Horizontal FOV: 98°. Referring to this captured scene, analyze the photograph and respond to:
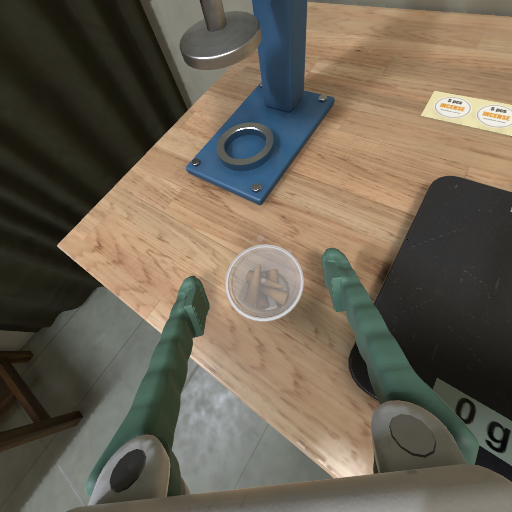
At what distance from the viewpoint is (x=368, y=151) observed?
26.5cm

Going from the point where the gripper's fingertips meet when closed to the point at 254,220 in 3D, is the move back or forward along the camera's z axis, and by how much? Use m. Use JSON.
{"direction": "forward", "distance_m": 0.077}

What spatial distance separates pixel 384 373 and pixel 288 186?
225mm

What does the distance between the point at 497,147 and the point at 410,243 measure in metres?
0.171

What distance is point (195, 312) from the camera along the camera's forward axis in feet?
0.471

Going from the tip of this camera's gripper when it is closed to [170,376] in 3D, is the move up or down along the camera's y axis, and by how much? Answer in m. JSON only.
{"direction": "down", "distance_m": 0.034}

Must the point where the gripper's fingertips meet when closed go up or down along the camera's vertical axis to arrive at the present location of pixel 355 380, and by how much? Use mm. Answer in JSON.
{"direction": "down", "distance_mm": 72}

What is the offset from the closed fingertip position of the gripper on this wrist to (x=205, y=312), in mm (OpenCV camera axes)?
(-44, 23, -8)

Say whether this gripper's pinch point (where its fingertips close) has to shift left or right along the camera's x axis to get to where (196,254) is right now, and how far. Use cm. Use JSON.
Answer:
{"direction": "left", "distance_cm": 7.2}

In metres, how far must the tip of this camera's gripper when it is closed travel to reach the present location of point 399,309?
0.112

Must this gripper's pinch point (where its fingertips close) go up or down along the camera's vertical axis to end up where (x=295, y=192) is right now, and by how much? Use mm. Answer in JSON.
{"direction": "up", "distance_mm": 95}

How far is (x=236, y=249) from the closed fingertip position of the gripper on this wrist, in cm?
7.6

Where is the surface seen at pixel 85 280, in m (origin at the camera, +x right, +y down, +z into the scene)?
(-0.912, 0.131, 1.177)

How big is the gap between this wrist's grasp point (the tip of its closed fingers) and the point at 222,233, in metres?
0.100

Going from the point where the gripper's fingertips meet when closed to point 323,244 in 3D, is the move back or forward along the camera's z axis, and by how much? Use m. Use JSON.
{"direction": "forward", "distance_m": 0.052}

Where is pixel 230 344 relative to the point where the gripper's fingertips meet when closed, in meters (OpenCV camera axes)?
(-0.029, 0.062, 0.028)

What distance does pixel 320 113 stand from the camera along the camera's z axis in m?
0.286

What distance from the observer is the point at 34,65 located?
0.583 m

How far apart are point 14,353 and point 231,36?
170.7 centimetres

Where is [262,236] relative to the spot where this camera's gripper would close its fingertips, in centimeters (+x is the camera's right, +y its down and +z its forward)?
(0.2, -4.2, 6.7)
